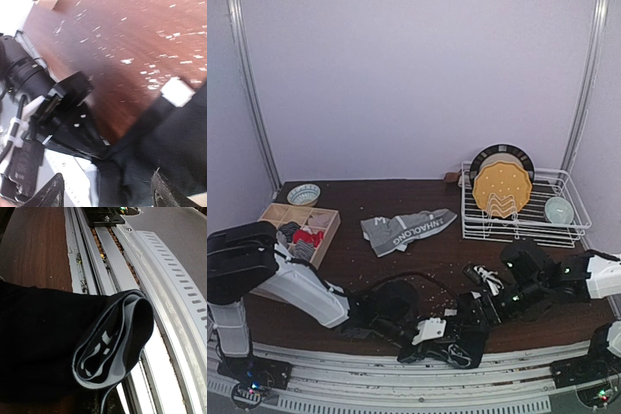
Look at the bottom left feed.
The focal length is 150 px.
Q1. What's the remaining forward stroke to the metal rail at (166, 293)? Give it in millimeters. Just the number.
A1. 91

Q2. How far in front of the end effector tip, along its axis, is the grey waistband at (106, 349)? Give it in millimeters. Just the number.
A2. 13

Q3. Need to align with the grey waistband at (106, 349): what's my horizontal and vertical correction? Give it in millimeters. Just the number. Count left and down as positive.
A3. [-2, -26]

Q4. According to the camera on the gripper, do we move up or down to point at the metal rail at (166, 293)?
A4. up

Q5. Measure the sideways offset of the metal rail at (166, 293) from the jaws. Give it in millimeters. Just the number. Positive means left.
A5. -74

